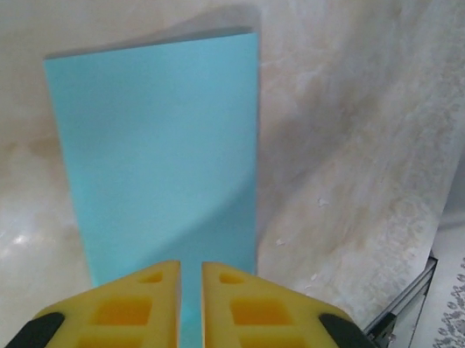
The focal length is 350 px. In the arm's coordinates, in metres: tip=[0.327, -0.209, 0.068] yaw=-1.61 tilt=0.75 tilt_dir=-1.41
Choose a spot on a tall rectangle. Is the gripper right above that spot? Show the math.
Tall rectangle: at (159, 149)
Spot straight below the gripper: (96, 209)
Gap right in the picture ≈ 0.029 m
Gap up in the picture ≈ 0.018 m
Picture right, in the arm's axes = (cos(yaw), sin(yaw)) = (cos(-1.61), sin(-1.61)) = (-0.039, -0.999)
Picture up, in the arm's axes = (-sin(yaw), cos(yaw)) = (0.999, -0.039)
Move = gap right × picture right + gap up × picture up = 0.029 × (-0.039, -0.999) + 0.018 × (0.999, -0.039) = (0.017, -0.030) m
New position = tip + move = (0.327, -0.209) + (0.017, -0.030) = (0.344, -0.239) m
Length of the move = √(0.017² + (-0.030)²) = 0.034 m
Lined up (within 0.02 m)? 0.034 ≥ 0.02, so no
